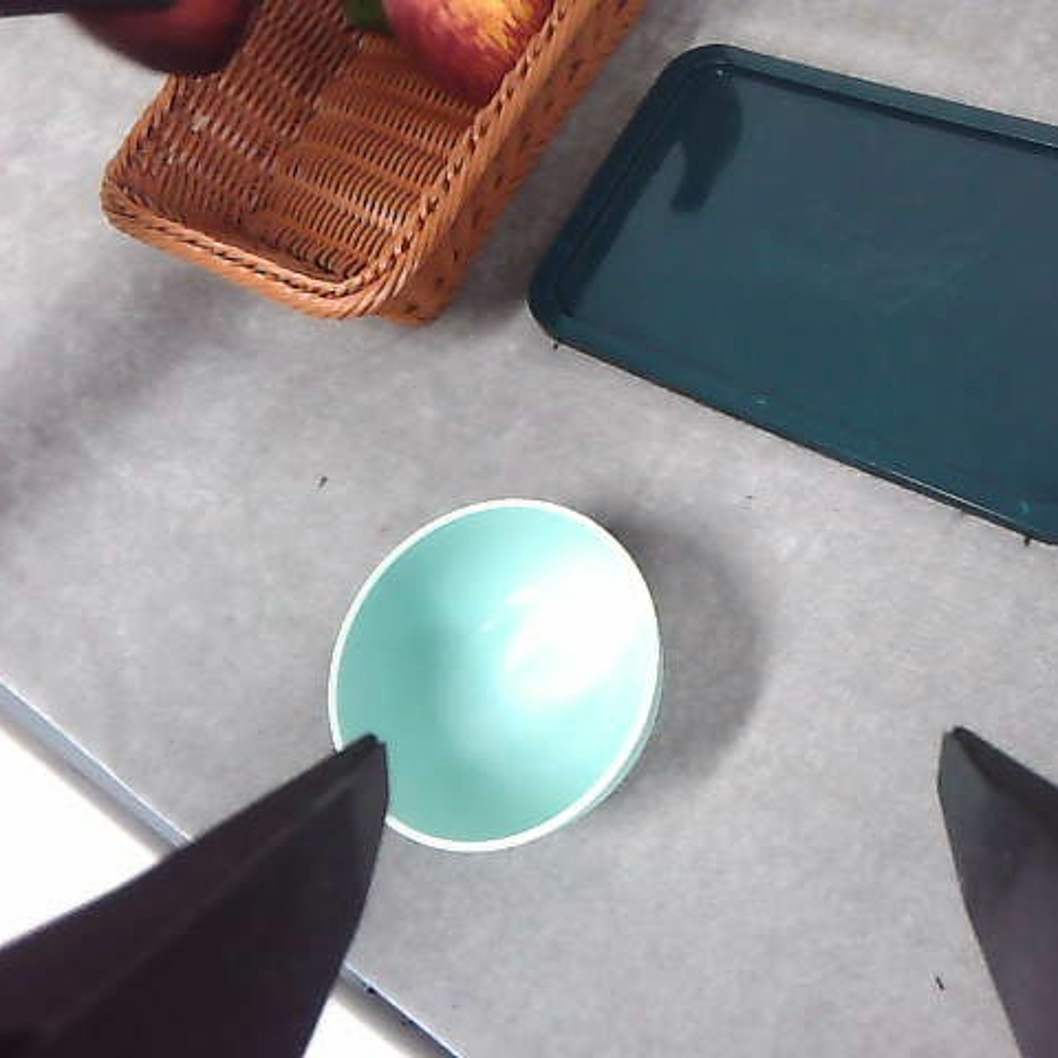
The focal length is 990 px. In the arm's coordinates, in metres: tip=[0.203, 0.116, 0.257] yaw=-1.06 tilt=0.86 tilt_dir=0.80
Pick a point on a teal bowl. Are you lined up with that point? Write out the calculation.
Teal bowl: pixel (497, 673)
Where the gripper would land if lowered straight down: (886, 912)
Error right in the image ≈ -0.142 m
Error up in the image ≈ 0.088 m
Image right, in the arm's axes = (cos(yaw), sin(yaw)) = (cos(-1.06), sin(-1.06)) = (0.489, -0.872)
Image up, in the arm's axes = (-sin(yaw), cos(yaw)) = (0.872, 0.489)
Move = error right * image right + error up * image up = -0.142 * (0.489, -0.872) + 0.088 * (0.872, 0.489) = (0.007, 0.167) m
Goal = tip + move = (0.203, 0.116) + (0.007, 0.167) = (0.210, 0.283) m
Length of the move = sqrt(0.007^2 + 0.167^2) = 0.167 m
Lined up (within 0.02 m)? 0.167 >= 0.02, so no
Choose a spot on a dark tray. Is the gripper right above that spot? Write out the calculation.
Dark tray: pixel (900, 285)
Where the gripper would land if lowered straight down: (886, 912)
Error right in the image ≈ 0.027 m
Error up in the image ≈ 0.235 m
Image right, in the arm's axes = (cos(yaw), sin(yaw)) = (cos(-1.06), sin(-1.06)) = (0.489, -0.872)
Image up, in the arm's axes = (-sin(yaw), cos(yaw)) = (0.872, 0.489)
Move = error right * image right + error up * image up = 0.027 * (0.489, -0.872) + 0.235 * (0.872, 0.489) = (0.218, 0.091) m
Goal = tip + move = (0.203, 0.116) + (0.218, 0.091) = (0.421, 0.207) m
Length of the move = sqrt(0.218^2 + 0.091^2) = 0.236 m
Lined up (within 0.02 m)? 0.236 >= 0.02, so no
